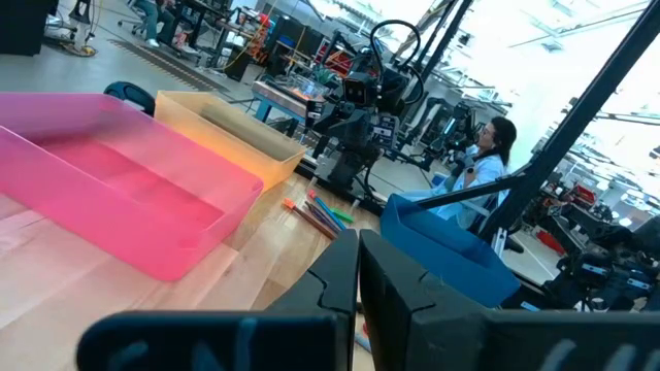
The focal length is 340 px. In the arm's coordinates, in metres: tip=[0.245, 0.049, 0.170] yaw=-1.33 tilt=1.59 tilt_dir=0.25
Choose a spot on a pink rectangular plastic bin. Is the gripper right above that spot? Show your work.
Pink rectangular plastic bin: at (136, 189)
Spot straight below the gripper: below the picture
Offset right in the picture ~ -0.190 m
Offset up in the picture ~ 0.284 m
Picture right, in the arm's axes = (cos(yaw), sin(yaw)) = (cos(-1.33), sin(-1.33)) = (0.238, -0.971)
Picture up, in the arm's axes = (-sin(yaw), cos(yaw)) = (0.971, 0.238)
Move = offset right * picture right + offset up * picture up = -0.190 * (0.238, -0.971) + 0.284 * (0.971, 0.238) = (0.231, 0.252) m
New position = tip + move = (0.245, 0.049) + (0.231, 0.252) = (0.476, 0.301) m
Length of the move = sqrt(0.231**2 + 0.252**2) = 0.342 m
Lined up (within 0.02 m)? 0.342 >= 0.02, so no
